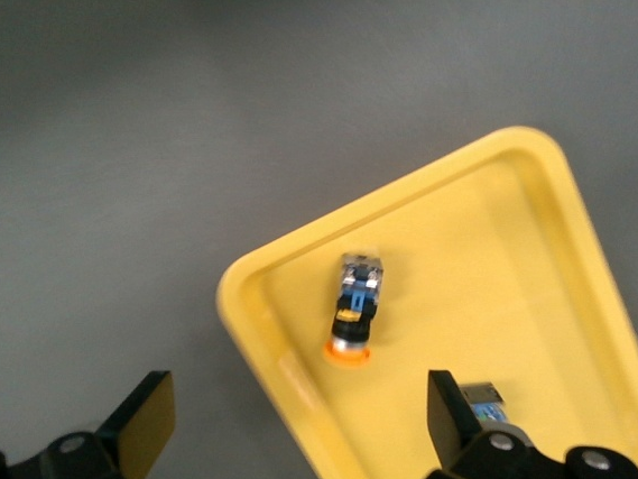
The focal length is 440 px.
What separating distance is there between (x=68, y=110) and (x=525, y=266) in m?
0.37

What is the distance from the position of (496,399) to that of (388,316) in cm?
10.4

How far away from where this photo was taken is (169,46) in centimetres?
31.2

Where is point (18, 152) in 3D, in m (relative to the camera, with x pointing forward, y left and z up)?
(0.334, 0.234, 0.068)

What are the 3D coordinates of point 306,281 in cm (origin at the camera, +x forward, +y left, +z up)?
(34.7, 1.0, -3.3)

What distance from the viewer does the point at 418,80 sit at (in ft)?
1.02

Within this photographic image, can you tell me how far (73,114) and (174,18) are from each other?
10.6cm

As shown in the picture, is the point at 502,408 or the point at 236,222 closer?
the point at 236,222

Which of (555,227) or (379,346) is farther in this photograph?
(379,346)

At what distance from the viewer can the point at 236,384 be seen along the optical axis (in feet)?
1.23

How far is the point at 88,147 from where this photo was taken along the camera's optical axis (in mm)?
331

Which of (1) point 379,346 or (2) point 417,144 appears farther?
(1) point 379,346

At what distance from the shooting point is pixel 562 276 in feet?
1.11

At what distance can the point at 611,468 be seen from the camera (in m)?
0.09

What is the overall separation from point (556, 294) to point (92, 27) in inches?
16.03

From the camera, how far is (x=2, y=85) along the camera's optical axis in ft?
1.06

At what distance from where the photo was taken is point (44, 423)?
1.285ft

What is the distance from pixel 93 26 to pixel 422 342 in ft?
1.14

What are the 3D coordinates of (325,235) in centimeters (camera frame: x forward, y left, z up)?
(31.0, -0.5, 0.3)

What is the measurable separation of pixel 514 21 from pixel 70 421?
1.604 feet

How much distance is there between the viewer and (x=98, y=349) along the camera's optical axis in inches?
14.64
